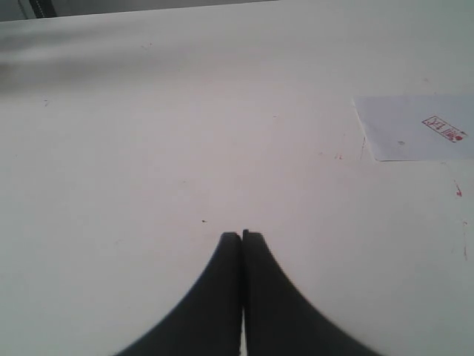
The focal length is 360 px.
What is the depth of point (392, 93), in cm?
47.2
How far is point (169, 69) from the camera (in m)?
0.55
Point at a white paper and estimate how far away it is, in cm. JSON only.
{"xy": [410, 127], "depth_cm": 41.5}
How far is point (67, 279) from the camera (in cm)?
28.5
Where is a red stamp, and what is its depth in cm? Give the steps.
Pixel: (437, 124)
Opposite edges: (427, 119), (461, 139)
Apparent span = √((461 - 427)² + (139 - 119)²) = 39 px
Physical span ≈ 4.2 cm
Distance = focal length · physical span / apparent span = 360 · 4.2 / 39 = 38.8 cm
